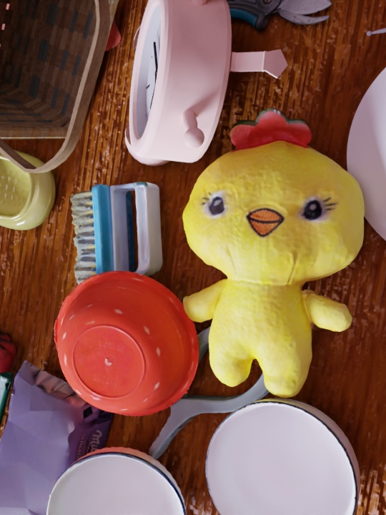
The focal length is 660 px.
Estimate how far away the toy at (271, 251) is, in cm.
49.8
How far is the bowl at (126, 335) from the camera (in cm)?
54.2
